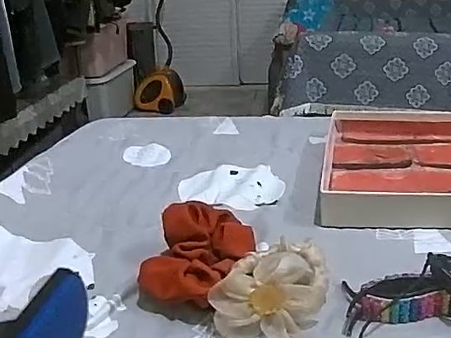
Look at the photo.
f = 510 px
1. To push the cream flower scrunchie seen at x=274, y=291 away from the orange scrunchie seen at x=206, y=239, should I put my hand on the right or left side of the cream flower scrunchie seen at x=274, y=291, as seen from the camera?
left
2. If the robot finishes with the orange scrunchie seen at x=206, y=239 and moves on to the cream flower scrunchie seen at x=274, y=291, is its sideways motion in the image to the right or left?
right
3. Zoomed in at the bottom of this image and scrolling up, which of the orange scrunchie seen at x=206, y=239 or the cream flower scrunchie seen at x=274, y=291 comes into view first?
the cream flower scrunchie
